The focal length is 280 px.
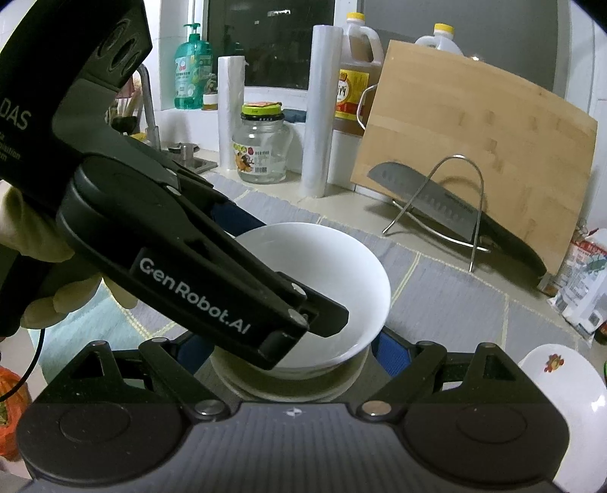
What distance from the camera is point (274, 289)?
96 millimetres

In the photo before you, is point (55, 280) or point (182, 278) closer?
point (182, 278)

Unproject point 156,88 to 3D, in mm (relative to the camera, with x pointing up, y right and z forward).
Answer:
(548, -441, 703)

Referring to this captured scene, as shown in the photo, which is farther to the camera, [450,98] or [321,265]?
[450,98]

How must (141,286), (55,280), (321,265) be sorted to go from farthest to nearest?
(321,265), (55,280), (141,286)

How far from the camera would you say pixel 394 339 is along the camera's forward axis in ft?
0.36

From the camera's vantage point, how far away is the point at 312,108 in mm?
406

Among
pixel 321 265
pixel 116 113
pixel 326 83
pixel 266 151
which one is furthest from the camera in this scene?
pixel 116 113

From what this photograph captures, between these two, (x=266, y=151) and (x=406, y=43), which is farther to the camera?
(x=266, y=151)

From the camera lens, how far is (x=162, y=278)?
0.07 m

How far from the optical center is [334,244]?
0.18 meters

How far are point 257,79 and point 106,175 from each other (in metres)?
0.77

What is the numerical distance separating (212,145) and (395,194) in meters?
0.53

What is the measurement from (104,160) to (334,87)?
40.7 cm

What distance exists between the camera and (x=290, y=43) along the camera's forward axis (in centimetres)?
56.3

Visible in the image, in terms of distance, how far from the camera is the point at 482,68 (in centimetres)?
26.8

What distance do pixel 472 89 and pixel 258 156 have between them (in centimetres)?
38.0

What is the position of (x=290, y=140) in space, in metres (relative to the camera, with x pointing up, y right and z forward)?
(0.227, -0.007, 0.507)

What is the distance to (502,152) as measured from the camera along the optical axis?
0.952ft

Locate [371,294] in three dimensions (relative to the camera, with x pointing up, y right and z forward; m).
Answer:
(-0.020, 0.044, 0.155)

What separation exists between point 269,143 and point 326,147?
10.5 cm

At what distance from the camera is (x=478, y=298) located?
30.9cm

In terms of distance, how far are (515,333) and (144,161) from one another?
396 mm
